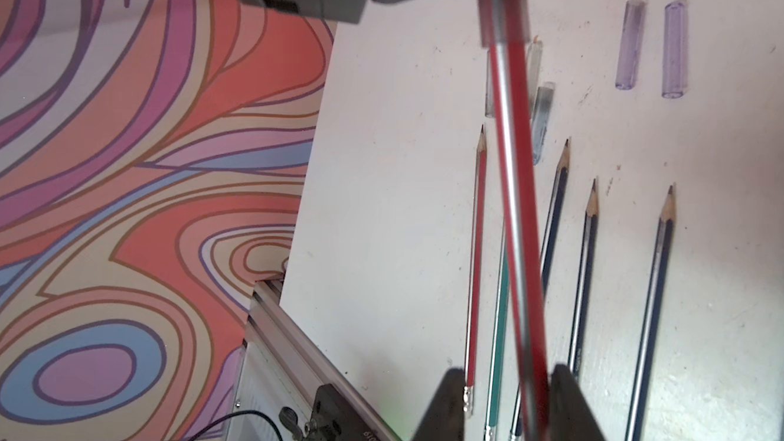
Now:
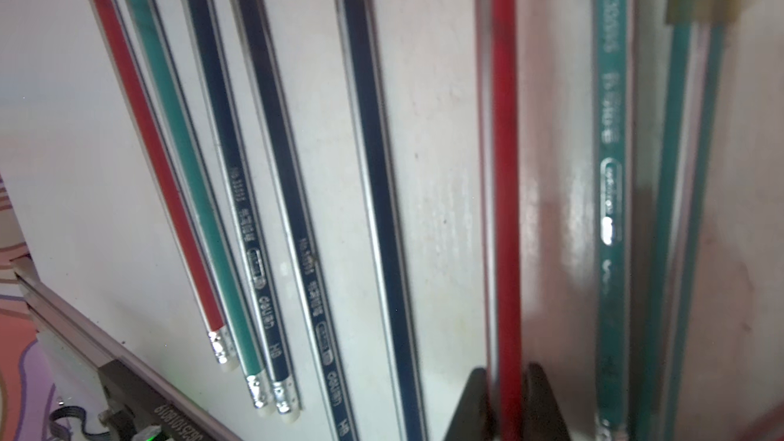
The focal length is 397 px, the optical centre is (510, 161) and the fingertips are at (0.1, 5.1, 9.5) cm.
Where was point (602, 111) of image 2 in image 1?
out of view
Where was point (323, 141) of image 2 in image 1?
[611, 300]
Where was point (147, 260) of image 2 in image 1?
[412, 323]
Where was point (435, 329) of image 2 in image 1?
[658, 428]
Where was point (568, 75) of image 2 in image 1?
[777, 320]
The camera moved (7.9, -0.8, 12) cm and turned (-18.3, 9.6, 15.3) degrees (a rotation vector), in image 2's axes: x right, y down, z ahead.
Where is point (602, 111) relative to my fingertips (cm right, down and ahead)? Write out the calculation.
Match in image 1: out of view, so can't triangulate
Estimated depth: about 6.9 cm
Right of the camera = (x - centre x) * depth / focal length = (602 - 510) * 6.9 / 397 = 1.6 cm
Down from the camera = (y - centre y) * depth / focal length = (111 - 161) * 6.9 / 397 = -0.9 cm
From the fingertips = (right, down, depth) - fingertips = (1.6, -0.9, 6.9) - (0.1, 5.1, 9.5) = (1.5, -6.0, -2.6) cm
Between the fingers? no
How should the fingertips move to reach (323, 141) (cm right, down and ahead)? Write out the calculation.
Match in image 1: (611, 300)
Lens distortion: small
With the camera's turn undone = (611, 300) rotated by (18.3, -9.6, -15.3) degrees = (554, 147)
Shift in x = 554 - 323 = 231 px
Pixels from centre = 554 - 510 = 44 px
Depth = (focal length * move right - pixels from centre * move ahead) / shift = (397 * 7.9 - 44 * 12) / 231 = (3136.3 - 528) / 231 = 2608.3 / 231 = 11.3 cm
Right of the camera = (x - centre x) * depth / focal length = (323 - 510) * 11.3 / 397 = -5.3 cm
Down from the camera = (y - centre y) * depth / focal length = (141 - 161) * 11.3 / 397 = -0.6 cm
From the fingertips = (right, down, depth) - fingertips = (-5.3, -0.6, 11.3) - (0.1, 5.1, 9.5) = (-5.4, -5.7, 1.8) cm
Between the fingers? no
